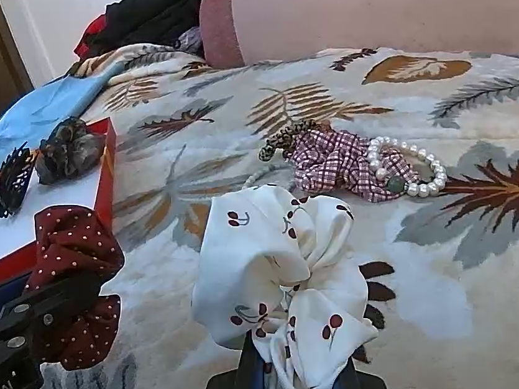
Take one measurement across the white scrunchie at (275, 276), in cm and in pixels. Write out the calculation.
Physical size ≈ 5.1 cm
Opposite edges: (192, 310), (364, 343)
Size in the image = √((364 − 192)² + (343 − 310)²) = 175 px
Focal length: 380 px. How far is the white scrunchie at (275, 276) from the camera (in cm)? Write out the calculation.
Depth = focal length × physical size / size in the image = 380 × 5.1 / 175 = 11.1 cm
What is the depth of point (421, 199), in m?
0.259
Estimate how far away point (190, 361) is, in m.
0.193
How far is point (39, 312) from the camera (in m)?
0.132
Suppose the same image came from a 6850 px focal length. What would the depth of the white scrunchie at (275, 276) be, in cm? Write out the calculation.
Depth = focal length × physical size / size in the image = 6850 × 5.1 / 175 = 199.6 cm
